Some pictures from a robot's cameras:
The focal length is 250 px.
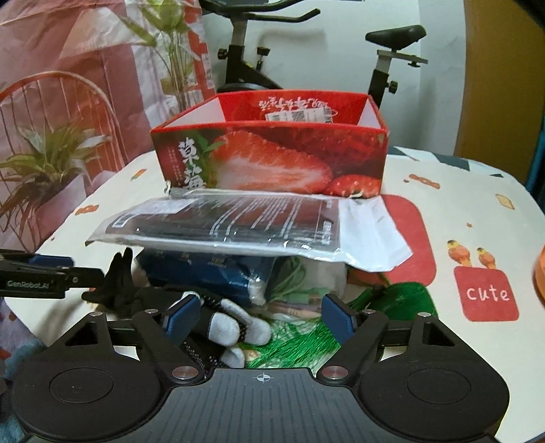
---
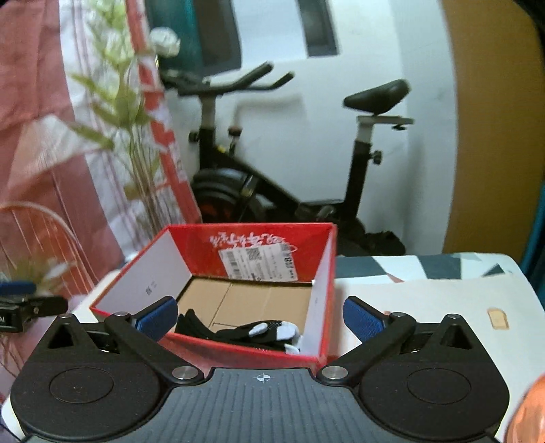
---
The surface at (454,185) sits 532 millimetres from the camera.
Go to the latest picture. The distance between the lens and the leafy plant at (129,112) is 619 millimetres.
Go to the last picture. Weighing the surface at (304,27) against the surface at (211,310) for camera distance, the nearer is the surface at (211,310).
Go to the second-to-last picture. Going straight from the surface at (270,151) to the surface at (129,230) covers 176 millimetres.
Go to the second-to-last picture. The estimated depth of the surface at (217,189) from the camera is 346 millimetres.
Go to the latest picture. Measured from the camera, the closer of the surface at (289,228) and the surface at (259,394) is the surface at (259,394).
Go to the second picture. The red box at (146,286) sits 395 millimetres from the camera.
